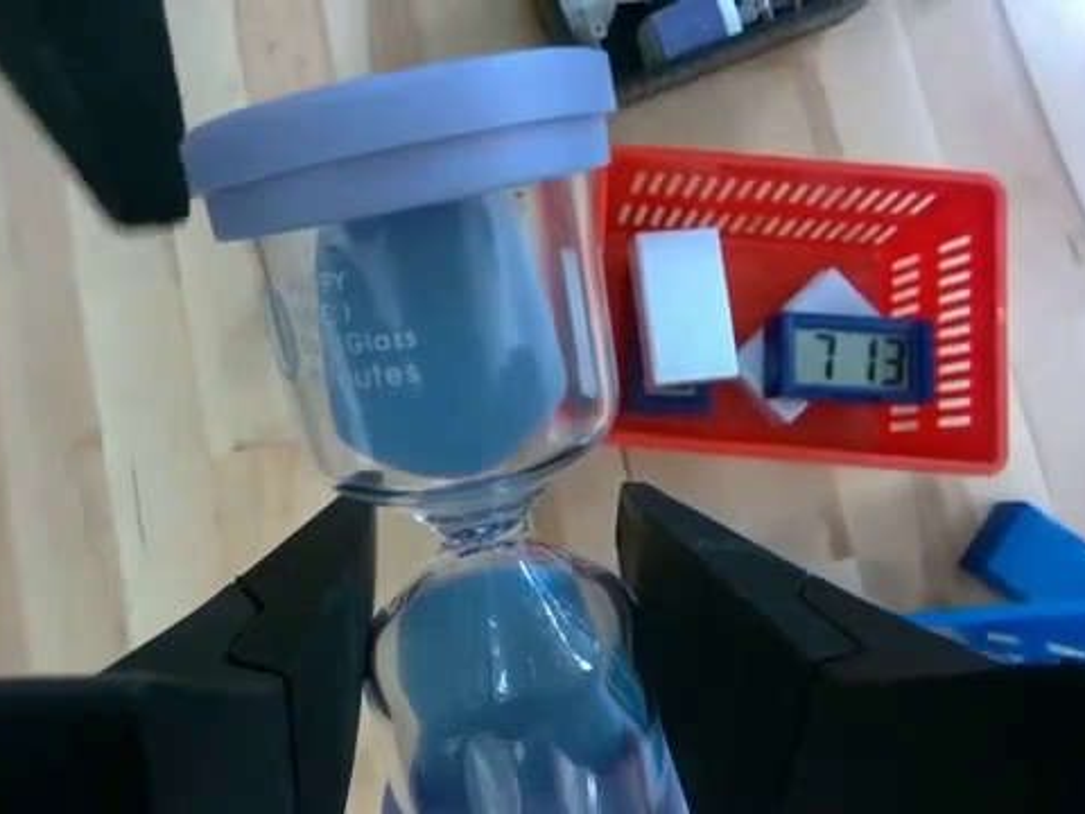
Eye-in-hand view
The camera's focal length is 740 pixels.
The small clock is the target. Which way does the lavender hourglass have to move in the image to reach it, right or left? right
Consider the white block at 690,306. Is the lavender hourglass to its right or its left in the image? left
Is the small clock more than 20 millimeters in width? yes
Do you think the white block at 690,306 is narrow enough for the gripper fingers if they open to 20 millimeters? no
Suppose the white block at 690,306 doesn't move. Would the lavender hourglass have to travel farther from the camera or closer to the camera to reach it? farther
